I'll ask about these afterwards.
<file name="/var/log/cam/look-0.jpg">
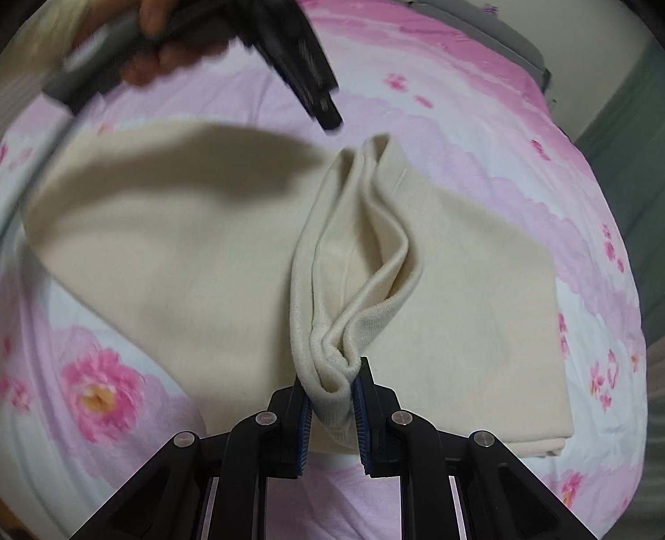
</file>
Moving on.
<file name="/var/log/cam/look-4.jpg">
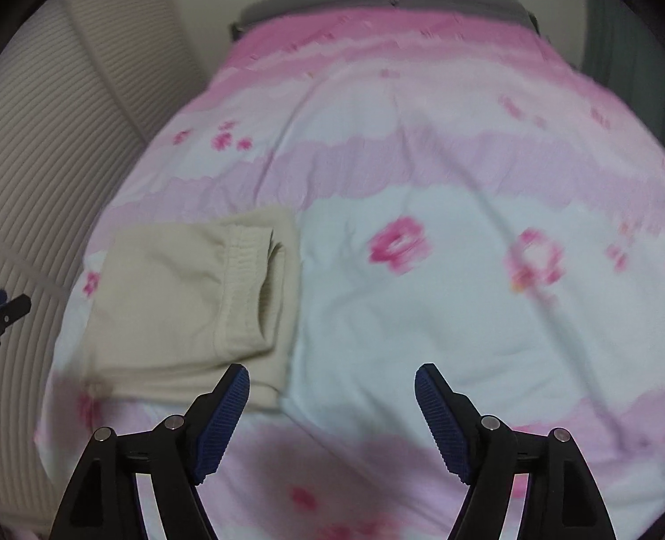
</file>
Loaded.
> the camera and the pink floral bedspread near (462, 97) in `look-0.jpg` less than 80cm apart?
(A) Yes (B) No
A
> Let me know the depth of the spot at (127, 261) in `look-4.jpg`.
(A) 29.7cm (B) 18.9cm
A
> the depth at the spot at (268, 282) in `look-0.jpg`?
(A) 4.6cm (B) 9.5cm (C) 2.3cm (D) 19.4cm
D
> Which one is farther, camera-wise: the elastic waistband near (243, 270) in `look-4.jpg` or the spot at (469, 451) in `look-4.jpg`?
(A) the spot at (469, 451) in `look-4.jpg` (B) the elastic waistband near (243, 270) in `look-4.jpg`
B
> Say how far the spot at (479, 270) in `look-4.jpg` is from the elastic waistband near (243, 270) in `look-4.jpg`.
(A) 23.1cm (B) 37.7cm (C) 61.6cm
A
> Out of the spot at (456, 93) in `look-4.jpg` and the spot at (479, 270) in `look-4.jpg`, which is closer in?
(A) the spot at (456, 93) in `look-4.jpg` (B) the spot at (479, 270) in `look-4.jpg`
B
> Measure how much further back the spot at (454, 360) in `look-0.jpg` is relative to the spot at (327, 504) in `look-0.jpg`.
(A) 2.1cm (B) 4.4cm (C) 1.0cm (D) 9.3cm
B
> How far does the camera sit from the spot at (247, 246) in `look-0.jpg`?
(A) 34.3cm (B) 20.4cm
B
